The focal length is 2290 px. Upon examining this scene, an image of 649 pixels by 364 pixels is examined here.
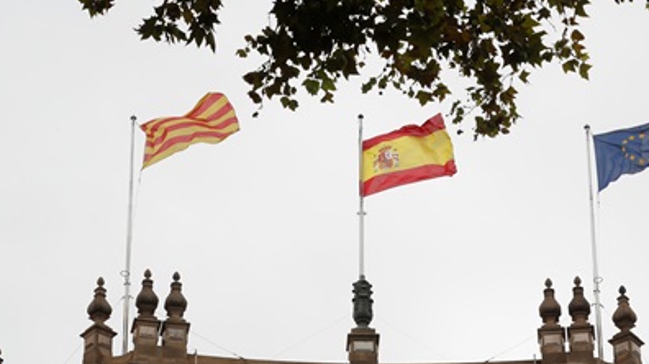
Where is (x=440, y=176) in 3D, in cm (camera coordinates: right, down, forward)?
(254, -13, 5024)

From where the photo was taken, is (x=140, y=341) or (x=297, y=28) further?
(x=140, y=341)

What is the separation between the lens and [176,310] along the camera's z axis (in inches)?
1892

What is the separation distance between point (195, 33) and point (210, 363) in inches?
958

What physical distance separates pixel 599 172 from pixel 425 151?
410 centimetres

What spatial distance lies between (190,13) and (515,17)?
11.1 feet

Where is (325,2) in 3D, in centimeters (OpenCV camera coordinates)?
(1, -182, 2314)

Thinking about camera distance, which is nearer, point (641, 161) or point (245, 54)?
point (245, 54)

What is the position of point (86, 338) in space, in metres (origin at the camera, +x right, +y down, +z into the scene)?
(-5.03, 3.30, 48.38)

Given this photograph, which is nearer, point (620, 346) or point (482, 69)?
point (482, 69)

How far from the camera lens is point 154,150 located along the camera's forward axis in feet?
168

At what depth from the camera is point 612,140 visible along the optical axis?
51617 millimetres

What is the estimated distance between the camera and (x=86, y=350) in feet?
158

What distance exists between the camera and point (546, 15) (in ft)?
79.0

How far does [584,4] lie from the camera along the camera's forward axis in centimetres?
2424

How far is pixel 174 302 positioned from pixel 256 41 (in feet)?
80.3

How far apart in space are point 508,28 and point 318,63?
2.04 m

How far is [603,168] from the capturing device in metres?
51.6

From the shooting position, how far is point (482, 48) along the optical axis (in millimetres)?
24247

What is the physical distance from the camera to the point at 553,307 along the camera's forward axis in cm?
4857

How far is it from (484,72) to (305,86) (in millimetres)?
2019
